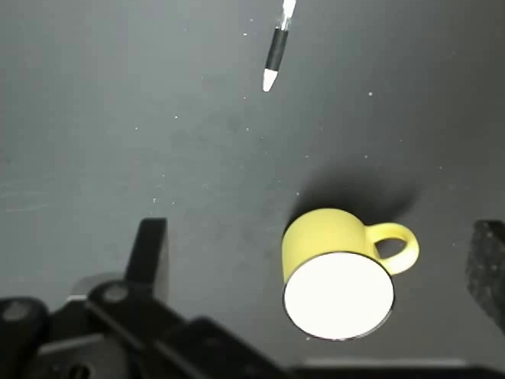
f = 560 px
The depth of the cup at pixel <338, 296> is 48.3 cm.
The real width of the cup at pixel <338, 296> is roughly 9.6 cm.
